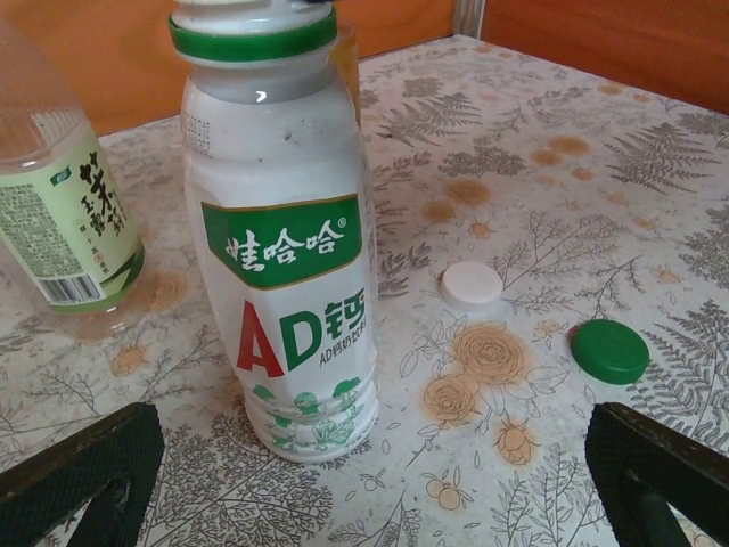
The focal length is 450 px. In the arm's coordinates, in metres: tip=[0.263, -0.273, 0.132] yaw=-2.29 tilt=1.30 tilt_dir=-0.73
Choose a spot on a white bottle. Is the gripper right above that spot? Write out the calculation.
White bottle: at (279, 207)
Spot straight below the gripper: below the image
Offset right in the image: about -0.024 m
Offset up in the image: about 0.048 m
Image right, in the arm's axes = (cos(yaw), sin(yaw)) = (cos(-2.29), sin(-2.29)) = (-0.659, -0.752)
Image up, in the arm's axes = (-sin(yaw), cos(yaw)) = (0.752, -0.659)
Move = offset right * image right + offset up * image up = -0.024 * (-0.659, -0.752) + 0.048 * (0.752, -0.659) = (0.052, -0.014) m
New position = tip + move = (0.263, -0.273) + (0.052, -0.014) = (0.315, -0.287) m
Length of the move = sqrt(0.052^2 + (-0.014)^2) = 0.054 m
Lined up (within 0.02 m)? 0.054 >= 0.02, so no
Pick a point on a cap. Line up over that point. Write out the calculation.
Cap: at (611, 352)
Spot straight below the gripper: below the image
Offset right in the image: about 0.138 m
Offset up in the image: about 0.108 m
Image right, in the arm's axes = (cos(yaw), sin(yaw)) = (cos(-2.29), sin(-2.29)) = (-0.659, -0.752)
Image up, in the arm's axes = (-sin(yaw), cos(yaw)) = (0.752, -0.659)
Move = offset right * image right + offset up * image up = 0.138 * (-0.659, -0.752) + 0.108 * (0.752, -0.659) = (-0.010, -0.175) m
New position = tip + move = (0.263, -0.273) + (-0.010, -0.175) = (0.253, -0.448) m
Length of the move = sqrt((-0.010)^2 + (-0.175)^2) = 0.175 m
Lined up already (within 0.02 m)? 0.175 >= 0.02, so no
